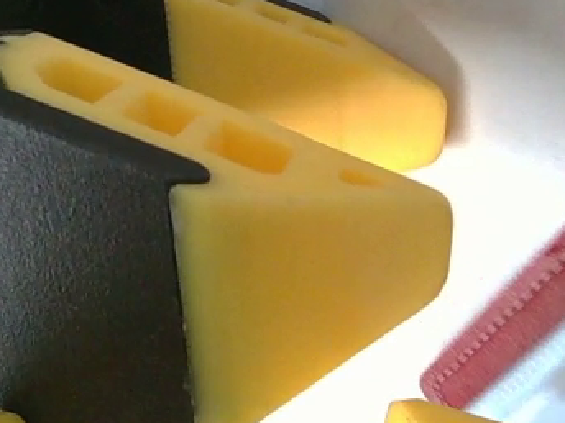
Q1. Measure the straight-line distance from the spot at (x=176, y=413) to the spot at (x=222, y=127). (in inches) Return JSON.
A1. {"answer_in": 1.5}

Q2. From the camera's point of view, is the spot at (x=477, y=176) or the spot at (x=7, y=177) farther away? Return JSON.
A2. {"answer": "spot at (x=477, y=176)"}

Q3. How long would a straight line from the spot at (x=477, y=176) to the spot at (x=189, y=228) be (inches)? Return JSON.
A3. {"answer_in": 3.1}

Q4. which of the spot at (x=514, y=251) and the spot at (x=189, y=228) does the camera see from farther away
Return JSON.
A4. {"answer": "spot at (x=514, y=251)"}

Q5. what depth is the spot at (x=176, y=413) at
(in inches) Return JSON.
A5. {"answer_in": 3.1}

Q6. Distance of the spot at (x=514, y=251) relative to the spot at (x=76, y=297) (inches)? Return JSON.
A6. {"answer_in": 3.4}

